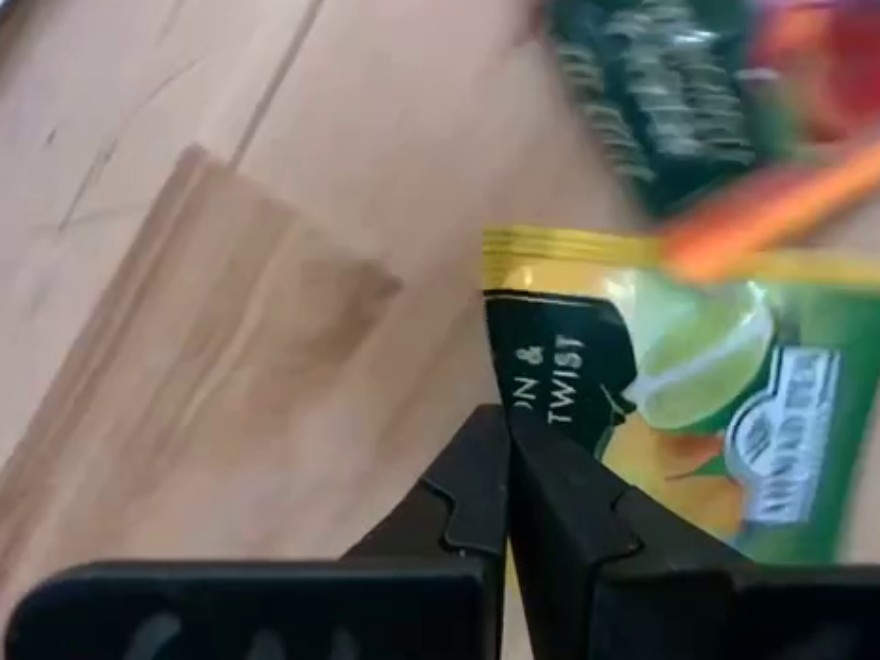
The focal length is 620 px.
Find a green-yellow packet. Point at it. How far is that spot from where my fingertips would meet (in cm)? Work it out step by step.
Where the fingertips would meet: at (513, 439), depth ≈ 11.0 cm
Green-yellow packet: at (706, 384), depth ≈ 10.8 cm
Forward = object depth − fingertip depth = 10.8 − 11.0 = -0.2 cm
Right of the fingertips ≈ 3.4 cm
Down from the fingertips ≈ -1.0 cm
Distance = √(forward² + right² + down²) = √((-0.2)² + 3.4² + (-1.0)²) = 3.5 cm
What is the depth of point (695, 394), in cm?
10.8
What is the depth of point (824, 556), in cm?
11.7
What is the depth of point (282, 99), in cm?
10.3
